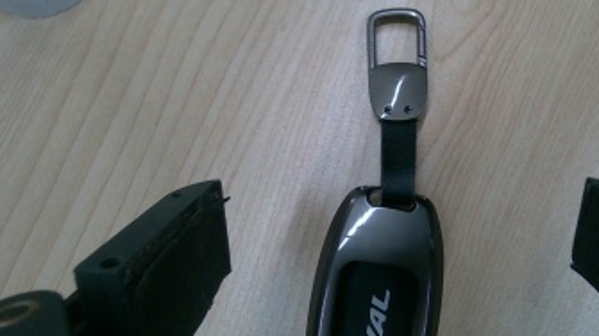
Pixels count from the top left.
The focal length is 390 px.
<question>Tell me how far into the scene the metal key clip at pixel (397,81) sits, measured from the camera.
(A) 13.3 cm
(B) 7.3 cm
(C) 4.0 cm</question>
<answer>A</answer>
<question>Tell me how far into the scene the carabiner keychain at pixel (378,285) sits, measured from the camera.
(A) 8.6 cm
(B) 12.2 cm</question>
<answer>B</answer>
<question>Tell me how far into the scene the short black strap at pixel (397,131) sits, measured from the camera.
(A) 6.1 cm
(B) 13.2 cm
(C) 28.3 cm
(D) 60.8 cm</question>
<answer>B</answer>
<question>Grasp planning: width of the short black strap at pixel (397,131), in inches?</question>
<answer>0.4 in</answer>
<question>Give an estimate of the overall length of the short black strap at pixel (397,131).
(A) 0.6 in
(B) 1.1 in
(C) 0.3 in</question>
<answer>B</answer>
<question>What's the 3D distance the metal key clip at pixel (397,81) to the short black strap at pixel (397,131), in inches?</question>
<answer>0.7 in</answer>
